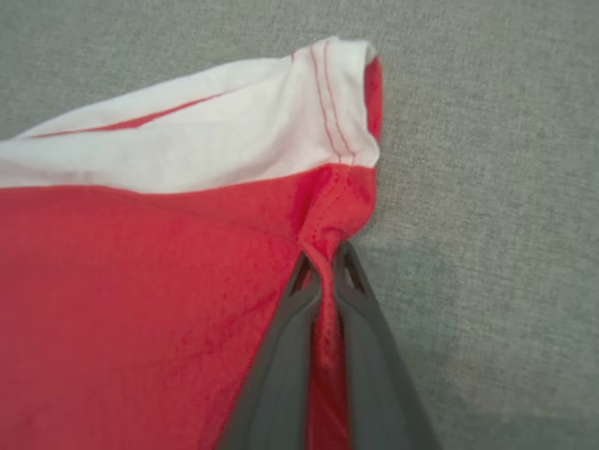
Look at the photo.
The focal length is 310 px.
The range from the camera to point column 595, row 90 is 0.103 m.
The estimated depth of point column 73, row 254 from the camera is 0.120 m.
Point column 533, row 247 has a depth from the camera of 0.096 m.
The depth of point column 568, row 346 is 0.090 m.
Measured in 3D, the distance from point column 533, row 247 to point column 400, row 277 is 0.044 m.
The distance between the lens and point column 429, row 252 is 0.101 m.
